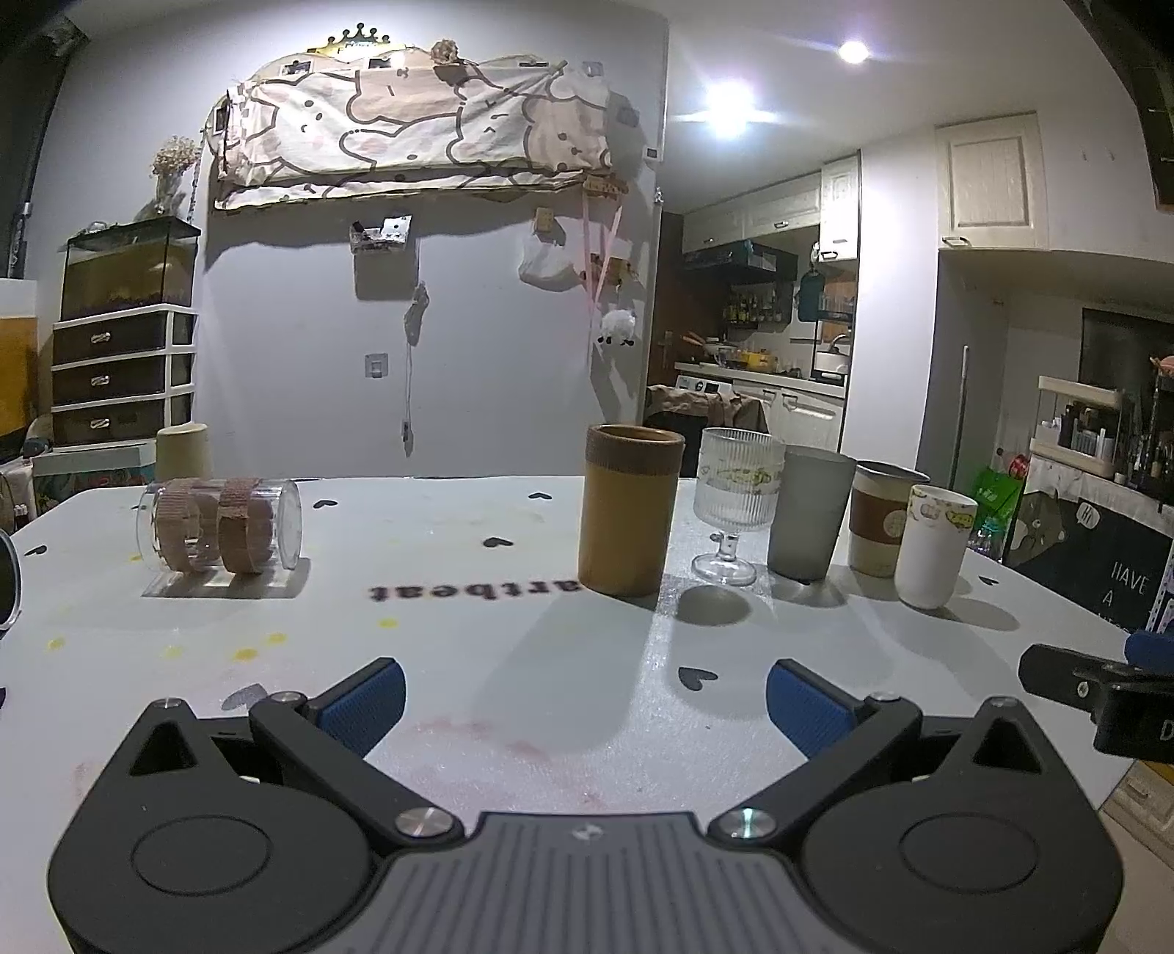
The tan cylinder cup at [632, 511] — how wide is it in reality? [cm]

Roughly 6.8 cm.

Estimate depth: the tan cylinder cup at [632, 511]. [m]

Roughly 0.390 m.

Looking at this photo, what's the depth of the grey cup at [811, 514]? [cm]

Roughly 44.8 cm.

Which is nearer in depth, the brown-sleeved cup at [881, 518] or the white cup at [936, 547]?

The white cup.

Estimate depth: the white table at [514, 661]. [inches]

Roughly 12.3 in.

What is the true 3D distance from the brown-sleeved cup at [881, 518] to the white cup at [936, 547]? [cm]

Roughly 7.8 cm.

